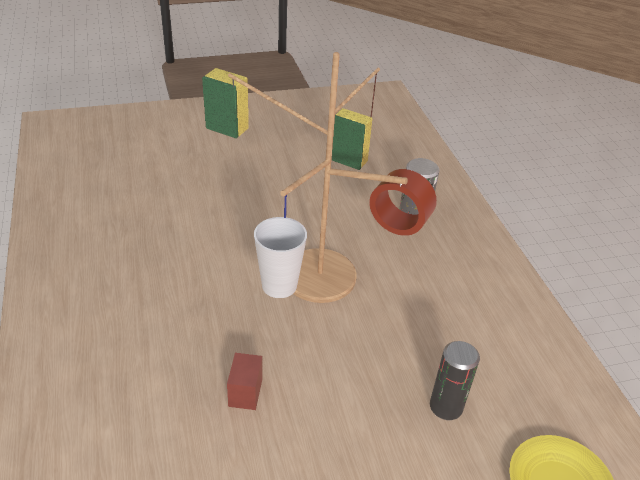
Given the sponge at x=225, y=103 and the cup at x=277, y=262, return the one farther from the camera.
Of the sponge at x=225, y=103 and the cup at x=277, y=262, the more distant from the viewpoint is the sponge.
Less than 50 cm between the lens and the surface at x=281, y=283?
No
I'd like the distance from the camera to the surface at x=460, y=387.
Along the camera's viewing axis, the surface at x=460, y=387 is 100.4 cm out.
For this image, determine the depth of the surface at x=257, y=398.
The surface at x=257, y=398 sits 106.4 cm from the camera.
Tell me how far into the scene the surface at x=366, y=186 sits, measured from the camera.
The surface at x=366, y=186 has a depth from the camera of 150.7 cm.
